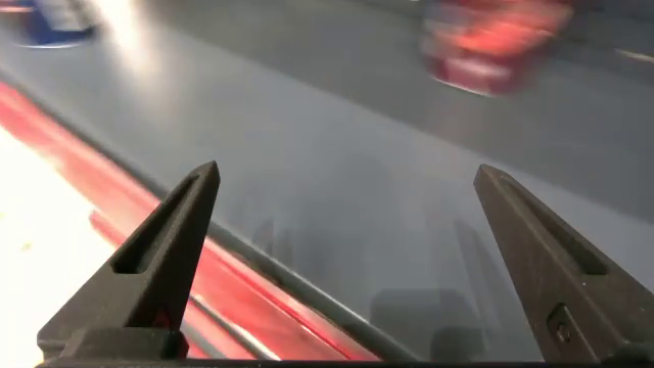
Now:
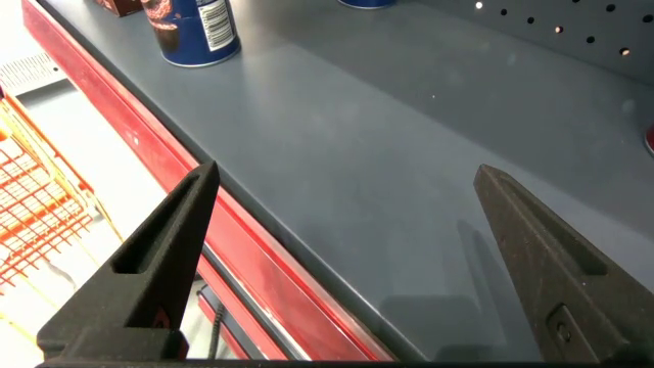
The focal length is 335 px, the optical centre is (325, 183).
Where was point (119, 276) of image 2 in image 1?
on the gripper
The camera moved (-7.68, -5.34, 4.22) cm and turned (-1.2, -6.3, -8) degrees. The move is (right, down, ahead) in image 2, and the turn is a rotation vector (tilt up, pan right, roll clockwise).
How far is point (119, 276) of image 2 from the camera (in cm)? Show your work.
Same point in image 1: it moves with the camera, so can't triangulate
Depth ≈ 7.6 cm
